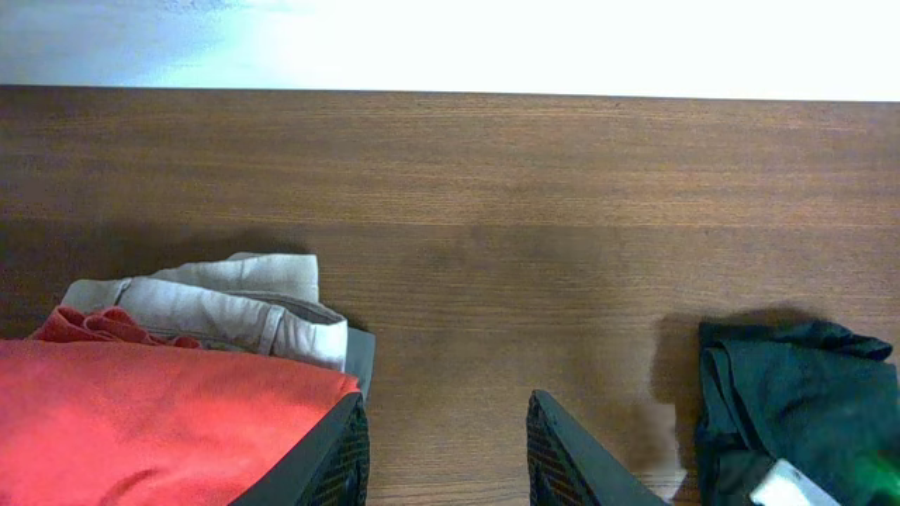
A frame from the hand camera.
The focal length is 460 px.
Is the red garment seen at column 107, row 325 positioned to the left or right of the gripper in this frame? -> left
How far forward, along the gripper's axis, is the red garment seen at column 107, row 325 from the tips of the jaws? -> 19 cm
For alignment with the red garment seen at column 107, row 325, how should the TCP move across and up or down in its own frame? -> left: 24 cm; down: 11 cm
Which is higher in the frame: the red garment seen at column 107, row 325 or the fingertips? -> the red garment seen at column 107, row 325
